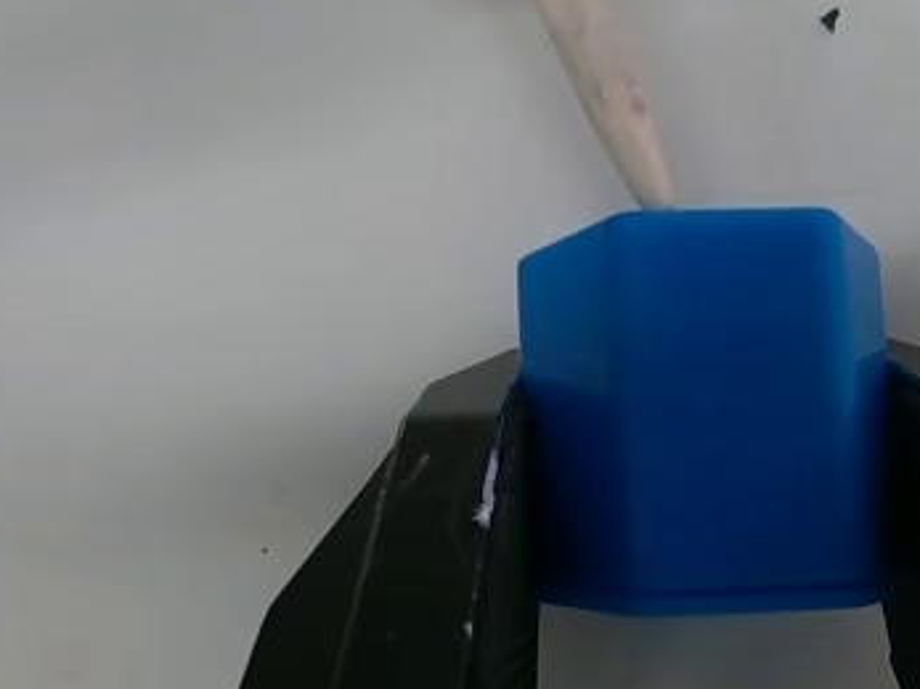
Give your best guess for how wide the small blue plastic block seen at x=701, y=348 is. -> About 2.8 cm.
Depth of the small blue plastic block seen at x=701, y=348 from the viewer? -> About 7.7 cm.
